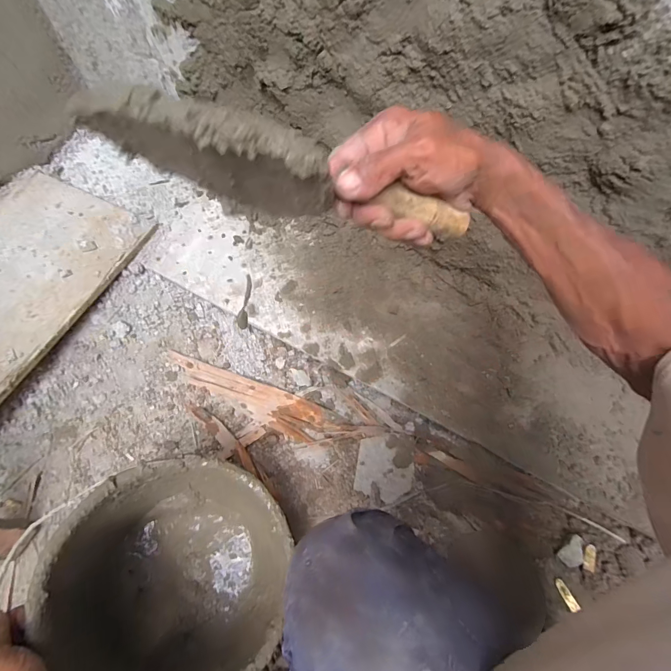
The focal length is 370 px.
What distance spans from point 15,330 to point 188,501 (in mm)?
469

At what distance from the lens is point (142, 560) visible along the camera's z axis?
57.3 cm

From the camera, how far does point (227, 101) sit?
701 millimetres

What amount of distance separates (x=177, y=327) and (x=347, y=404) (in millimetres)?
398

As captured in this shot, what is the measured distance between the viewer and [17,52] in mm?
753

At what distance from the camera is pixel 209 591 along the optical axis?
55.2 cm

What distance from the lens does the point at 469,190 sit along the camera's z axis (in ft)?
0.997

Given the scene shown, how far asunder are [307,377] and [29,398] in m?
0.529

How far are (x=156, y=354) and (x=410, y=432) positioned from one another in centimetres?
53.8

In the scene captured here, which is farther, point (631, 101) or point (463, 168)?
point (631, 101)

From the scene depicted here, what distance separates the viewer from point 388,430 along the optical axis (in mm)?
709

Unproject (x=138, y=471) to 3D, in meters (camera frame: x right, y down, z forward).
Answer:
(-0.264, 0.182, 0.495)

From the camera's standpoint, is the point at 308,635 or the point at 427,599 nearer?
the point at 308,635

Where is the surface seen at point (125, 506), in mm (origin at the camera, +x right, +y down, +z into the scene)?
(-290, 235, 508)

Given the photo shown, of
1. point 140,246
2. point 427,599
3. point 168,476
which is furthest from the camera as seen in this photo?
point 140,246

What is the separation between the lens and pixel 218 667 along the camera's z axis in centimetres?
50.0

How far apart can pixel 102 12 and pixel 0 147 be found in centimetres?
36.1

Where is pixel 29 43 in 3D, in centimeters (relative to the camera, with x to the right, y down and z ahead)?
(-63.6, -60.6, 76.7)

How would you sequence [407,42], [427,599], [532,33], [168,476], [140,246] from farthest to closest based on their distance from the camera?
[140,246] > [168,476] > [407,42] > [532,33] > [427,599]

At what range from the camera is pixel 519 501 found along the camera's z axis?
0.666 m

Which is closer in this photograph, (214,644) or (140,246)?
(214,644)

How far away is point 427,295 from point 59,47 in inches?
38.35

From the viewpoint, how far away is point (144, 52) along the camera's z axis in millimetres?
729
